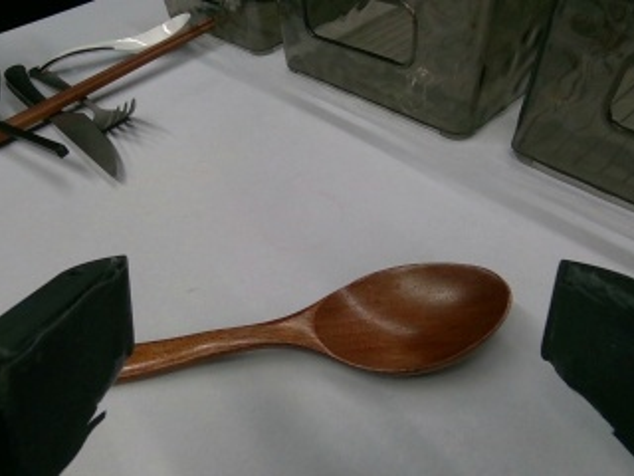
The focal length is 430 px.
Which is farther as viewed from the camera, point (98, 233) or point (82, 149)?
point (82, 149)

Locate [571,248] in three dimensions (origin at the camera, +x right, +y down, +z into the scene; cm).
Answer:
(10.0, 0.4, 17.4)

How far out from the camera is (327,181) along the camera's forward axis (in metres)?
0.22

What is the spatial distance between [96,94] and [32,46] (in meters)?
0.16

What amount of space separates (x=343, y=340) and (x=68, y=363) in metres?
0.10

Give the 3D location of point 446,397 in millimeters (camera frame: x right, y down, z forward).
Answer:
(42, 52, 141)

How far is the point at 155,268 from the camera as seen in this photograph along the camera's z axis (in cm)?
19.2

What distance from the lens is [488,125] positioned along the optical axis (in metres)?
0.23

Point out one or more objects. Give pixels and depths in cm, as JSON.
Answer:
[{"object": "wooden spoon", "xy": [409, 316], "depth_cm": 14.8}]

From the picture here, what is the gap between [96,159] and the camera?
0.25 m

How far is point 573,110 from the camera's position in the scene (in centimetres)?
18.3

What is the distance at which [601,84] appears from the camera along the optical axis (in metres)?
0.17

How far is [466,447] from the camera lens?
0.428 feet

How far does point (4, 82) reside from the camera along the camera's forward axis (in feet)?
1.15

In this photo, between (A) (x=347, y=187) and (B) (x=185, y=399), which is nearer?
(B) (x=185, y=399)

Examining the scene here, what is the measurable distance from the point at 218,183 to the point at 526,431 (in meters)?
0.17

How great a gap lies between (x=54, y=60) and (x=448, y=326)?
38.4 centimetres

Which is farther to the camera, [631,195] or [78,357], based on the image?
[631,195]
